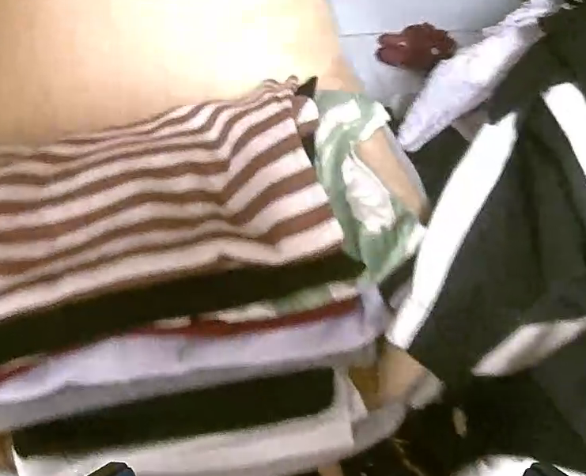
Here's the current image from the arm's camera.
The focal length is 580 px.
Would the spot at pixel (568, 198) be more than 20 cm from the camera in this shot? Yes or no?
Yes.
How far from the spot at pixel (55, 75) is the spot at pixel (294, 205)?
The distance is about 37.0 cm.
Which is closest to the camera between the spot at pixel (20, 459) and the spot at pixel (55, 75)?
Closer: the spot at pixel (20, 459)
Work out how far the spot at pixel (294, 205) is from the camera's viewpoint.
Estimated at 47.5 cm.
What depth does the camera see the spot at pixel (342, 234) at?
Its depth is about 46.6 cm.
I want the one farther from the camera, the spot at pixel (10, 32) or the spot at pixel (2, 194).
The spot at pixel (10, 32) is the more distant one.
Estimate the true distance between the spot at pixel (20, 459) and the spot at pixel (10, 32).
approx 48.4 cm
